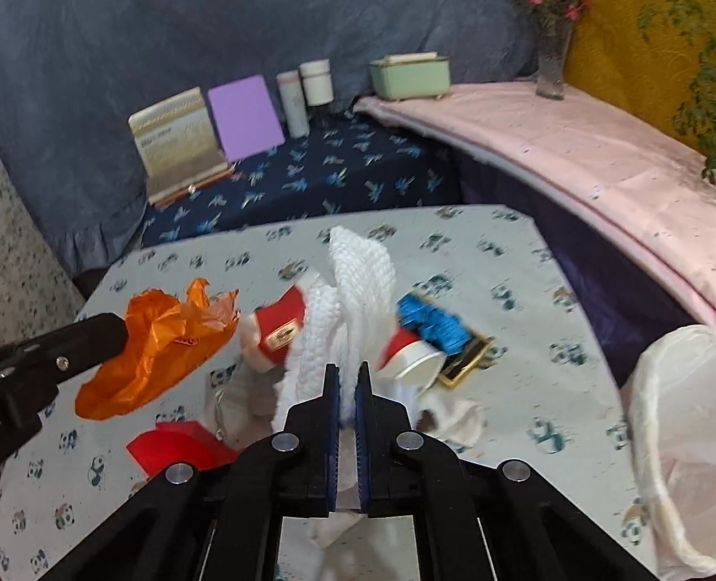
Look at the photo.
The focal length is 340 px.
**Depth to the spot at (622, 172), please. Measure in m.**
0.419 meters.

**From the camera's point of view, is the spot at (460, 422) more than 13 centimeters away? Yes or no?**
Yes.

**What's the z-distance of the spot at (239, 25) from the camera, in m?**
0.634 meters.

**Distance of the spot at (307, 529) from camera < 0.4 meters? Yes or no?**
Yes.

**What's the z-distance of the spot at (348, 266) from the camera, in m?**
0.146 meters.

